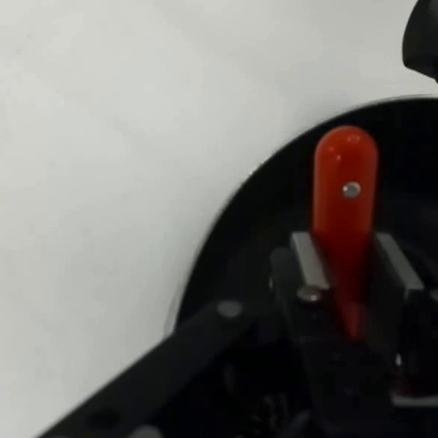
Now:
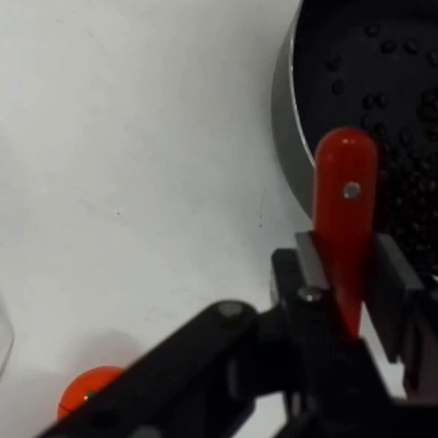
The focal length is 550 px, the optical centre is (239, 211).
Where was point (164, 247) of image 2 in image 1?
out of view
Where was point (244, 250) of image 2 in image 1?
out of view
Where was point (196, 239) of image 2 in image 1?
[16, 419]
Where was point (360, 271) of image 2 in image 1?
on the gripper
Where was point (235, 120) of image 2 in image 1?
[138, 277]
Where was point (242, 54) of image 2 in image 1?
[182, 199]
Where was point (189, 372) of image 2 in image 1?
on the gripper
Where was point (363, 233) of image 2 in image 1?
on the gripper
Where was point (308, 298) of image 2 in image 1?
on the gripper
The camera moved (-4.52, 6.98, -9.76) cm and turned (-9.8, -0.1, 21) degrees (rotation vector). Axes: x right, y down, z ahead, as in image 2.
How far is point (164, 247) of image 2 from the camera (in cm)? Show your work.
Match in image 1: out of view, so can't triangulate
Estimated depth: about 38.9 cm
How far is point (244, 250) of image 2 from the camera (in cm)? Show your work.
Match in image 1: out of view, so can't triangulate
Estimated depth: about 39.3 cm
